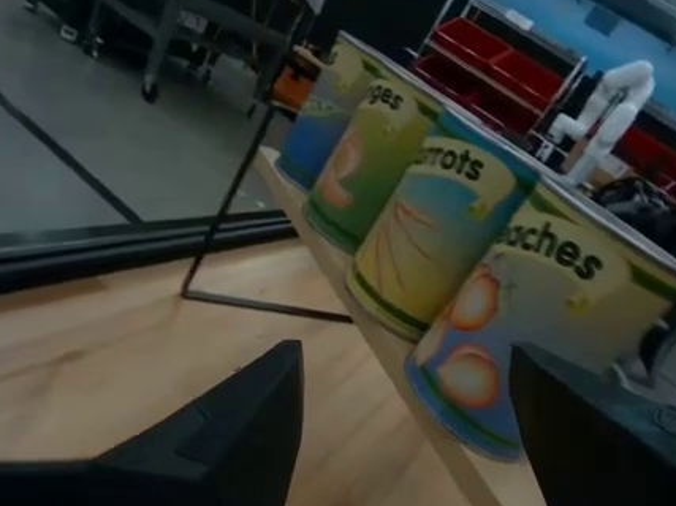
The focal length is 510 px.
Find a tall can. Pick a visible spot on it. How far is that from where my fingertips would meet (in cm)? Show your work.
Where the fingertips would meet: at (418, 371), depth ≈ 11.0 cm
Tall can: at (396, 113), depth ≈ 27.3 cm
Forward = object depth - fingertip depth = 27.3 - 11.0 = 16.3 cm
Right of the fingertips ≈ 0.4 cm
Down from the fingertips ≈ -10.9 cm
Total distance = √(forward² + right² + down²) = √(16.3² + 0.4² + (-10.9)²) = 19.6 cm
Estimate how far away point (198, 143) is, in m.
3.25
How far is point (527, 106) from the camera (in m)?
3.35
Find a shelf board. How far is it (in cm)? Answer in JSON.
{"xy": [499, 487], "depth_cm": 19.3}
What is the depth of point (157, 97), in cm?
348.8
